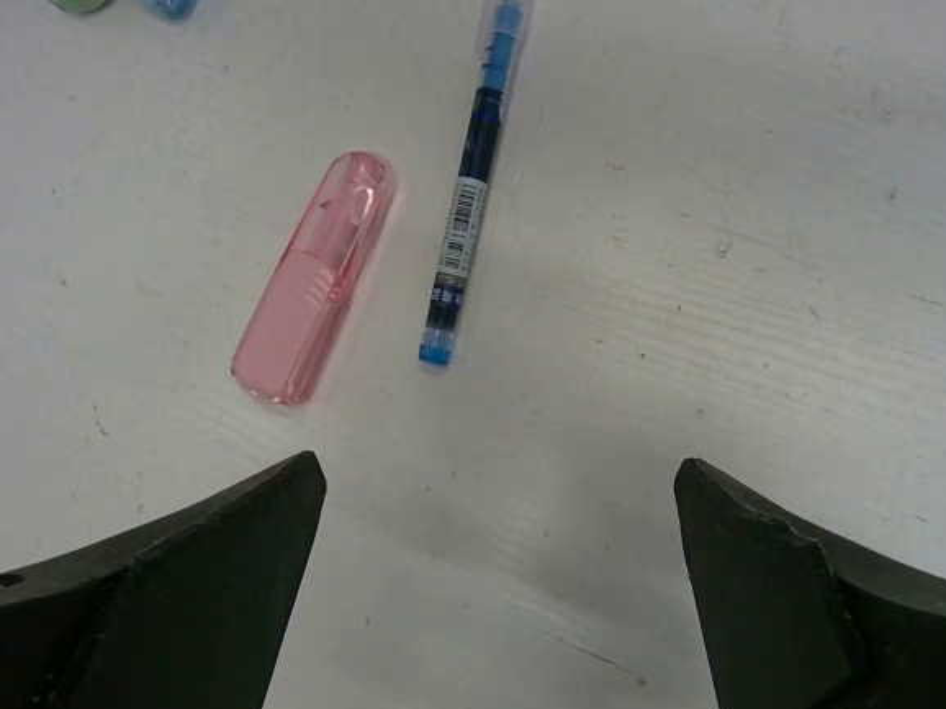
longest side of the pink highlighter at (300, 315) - 85 mm
